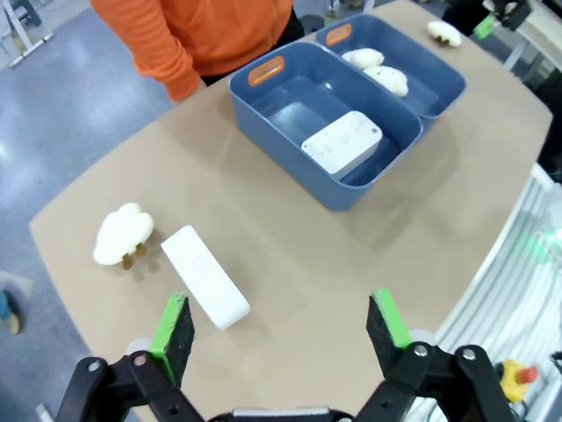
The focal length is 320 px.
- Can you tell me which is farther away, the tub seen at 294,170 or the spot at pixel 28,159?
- The spot at pixel 28,159
